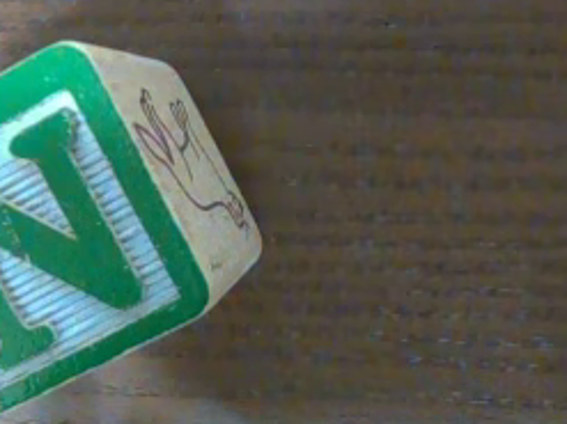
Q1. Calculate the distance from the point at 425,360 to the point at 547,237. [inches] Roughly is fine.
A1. 1 inch.

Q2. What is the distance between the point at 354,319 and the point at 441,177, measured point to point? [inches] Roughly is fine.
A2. 1 inch.

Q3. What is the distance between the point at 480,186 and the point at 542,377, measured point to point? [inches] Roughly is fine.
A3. 1 inch.

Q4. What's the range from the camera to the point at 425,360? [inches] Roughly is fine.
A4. 4 inches.

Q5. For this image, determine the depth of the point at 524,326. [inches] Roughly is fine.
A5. 4 inches.

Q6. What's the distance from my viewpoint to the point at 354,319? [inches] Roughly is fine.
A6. 4 inches.

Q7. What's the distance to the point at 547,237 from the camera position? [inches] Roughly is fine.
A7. 4 inches.

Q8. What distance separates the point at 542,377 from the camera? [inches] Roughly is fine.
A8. 4 inches.

